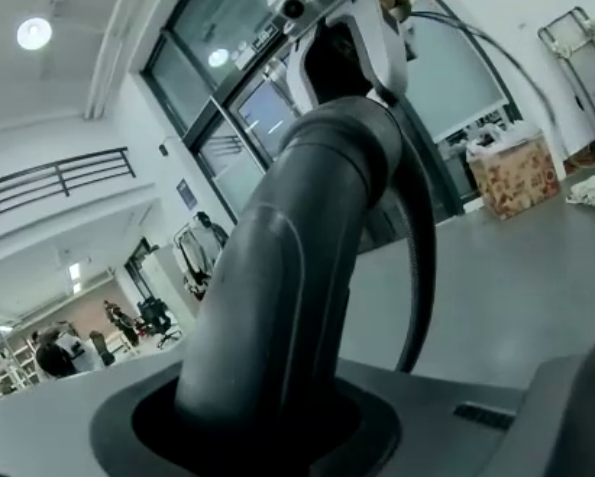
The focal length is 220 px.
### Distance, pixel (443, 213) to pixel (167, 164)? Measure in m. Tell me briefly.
~3.91 meters

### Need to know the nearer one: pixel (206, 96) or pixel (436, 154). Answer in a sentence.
Pixel (436, 154) sits closer.

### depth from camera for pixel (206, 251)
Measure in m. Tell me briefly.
About 2.87 meters.

